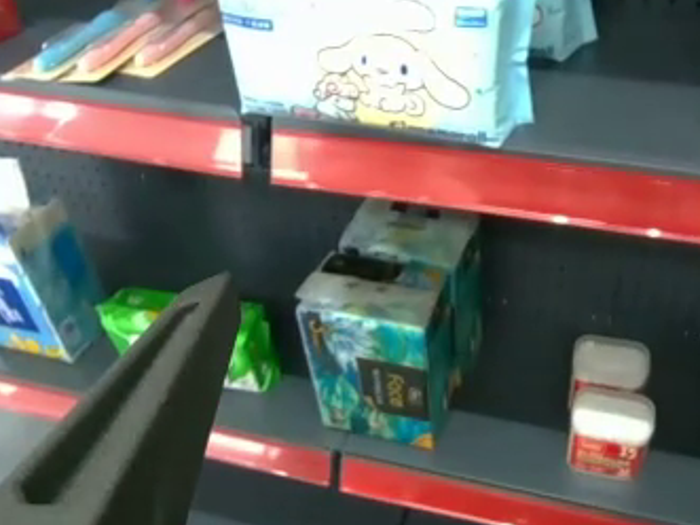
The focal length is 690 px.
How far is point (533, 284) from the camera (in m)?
0.872
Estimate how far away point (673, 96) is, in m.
0.531
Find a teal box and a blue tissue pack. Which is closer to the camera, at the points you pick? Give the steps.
Teal box: pixel (7, 255), depth: about 74.3 cm
Blue tissue pack: pixel (379, 37), depth: about 43.7 cm
Comparison: 43.7 < 74.3
Closer to the camera: blue tissue pack
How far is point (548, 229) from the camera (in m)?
0.820
